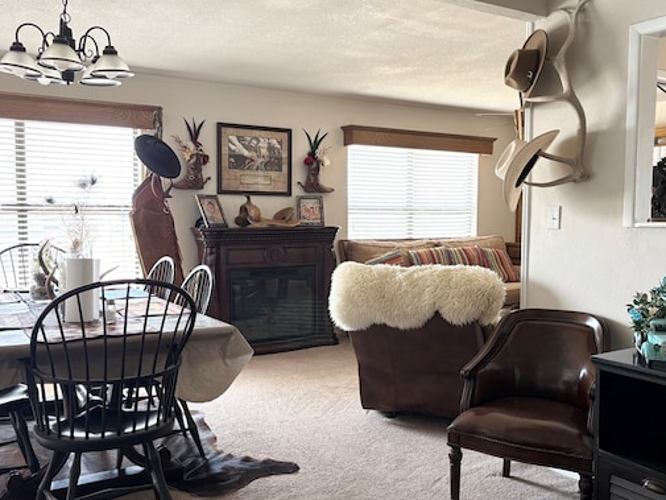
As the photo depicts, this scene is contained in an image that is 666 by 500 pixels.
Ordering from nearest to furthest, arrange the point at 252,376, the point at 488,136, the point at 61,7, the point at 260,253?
the point at 61,7 → the point at 252,376 → the point at 260,253 → the point at 488,136

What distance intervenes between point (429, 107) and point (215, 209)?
101 inches

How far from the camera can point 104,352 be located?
2.25 m

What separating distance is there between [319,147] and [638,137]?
143 inches

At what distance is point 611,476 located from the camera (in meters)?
2.15

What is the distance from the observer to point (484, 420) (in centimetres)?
246

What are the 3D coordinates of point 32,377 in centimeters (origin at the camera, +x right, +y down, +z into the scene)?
(-107, 46, 226)

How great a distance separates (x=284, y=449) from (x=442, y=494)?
2.87 ft

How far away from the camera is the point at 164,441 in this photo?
10.9 ft

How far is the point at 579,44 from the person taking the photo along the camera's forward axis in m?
2.84

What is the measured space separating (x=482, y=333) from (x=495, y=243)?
3653 millimetres

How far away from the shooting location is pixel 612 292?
2733 millimetres

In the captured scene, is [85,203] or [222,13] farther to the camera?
[85,203]

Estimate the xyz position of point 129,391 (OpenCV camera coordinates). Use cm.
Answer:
(-85, 59, 265)

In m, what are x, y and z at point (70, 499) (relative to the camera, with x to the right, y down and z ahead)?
(-0.90, 0.86, 2.18)

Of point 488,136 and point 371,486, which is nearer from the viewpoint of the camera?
point 371,486

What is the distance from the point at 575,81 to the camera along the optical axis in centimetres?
286

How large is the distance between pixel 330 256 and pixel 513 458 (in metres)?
3.61

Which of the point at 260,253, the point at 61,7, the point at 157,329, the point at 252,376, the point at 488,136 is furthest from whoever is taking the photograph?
the point at 488,136

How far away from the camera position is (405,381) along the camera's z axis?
11.5 ft

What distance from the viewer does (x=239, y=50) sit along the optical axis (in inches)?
171

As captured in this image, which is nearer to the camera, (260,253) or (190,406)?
(190,406)

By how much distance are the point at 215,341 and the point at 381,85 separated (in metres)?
3.43
